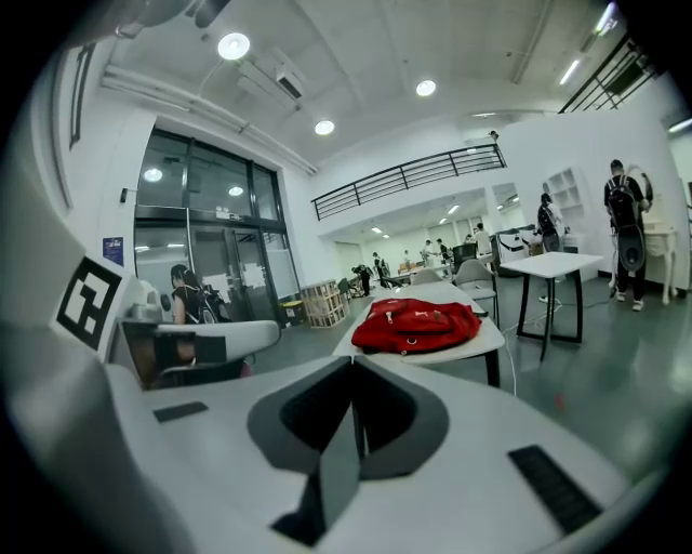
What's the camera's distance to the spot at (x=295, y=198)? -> 4.56 metres
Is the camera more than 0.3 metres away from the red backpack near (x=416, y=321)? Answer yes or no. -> yes
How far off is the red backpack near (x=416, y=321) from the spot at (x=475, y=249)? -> 3.10 metres
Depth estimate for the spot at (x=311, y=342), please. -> 2.57 metres
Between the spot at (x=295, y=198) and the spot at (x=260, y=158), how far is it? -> 1.54 metres
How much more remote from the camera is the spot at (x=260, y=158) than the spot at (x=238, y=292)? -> 0.67 metres
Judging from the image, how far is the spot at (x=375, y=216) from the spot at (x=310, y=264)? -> 2.41 metres
